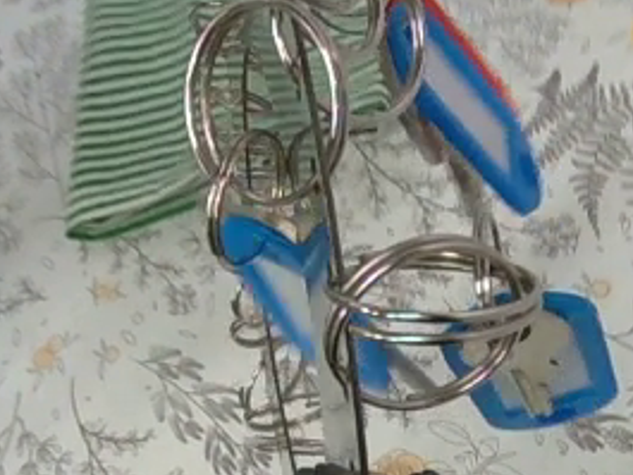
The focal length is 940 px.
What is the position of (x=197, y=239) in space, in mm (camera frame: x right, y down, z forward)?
(-62, 2, 501)

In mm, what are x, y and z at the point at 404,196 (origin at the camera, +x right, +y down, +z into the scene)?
(44, -19, 468)

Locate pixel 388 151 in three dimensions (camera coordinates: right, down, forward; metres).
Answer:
(0.037, -0.043, 0.484)

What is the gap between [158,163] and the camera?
514mm

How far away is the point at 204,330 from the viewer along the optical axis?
18.55 inches

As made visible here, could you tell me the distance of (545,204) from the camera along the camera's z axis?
437mm

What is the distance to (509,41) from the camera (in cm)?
49.2

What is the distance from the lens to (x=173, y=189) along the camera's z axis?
1.620 feet

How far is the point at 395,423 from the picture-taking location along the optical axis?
0.410 metres

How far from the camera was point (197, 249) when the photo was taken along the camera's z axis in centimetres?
49.8

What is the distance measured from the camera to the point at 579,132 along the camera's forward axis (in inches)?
17.73

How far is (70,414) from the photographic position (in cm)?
47.6
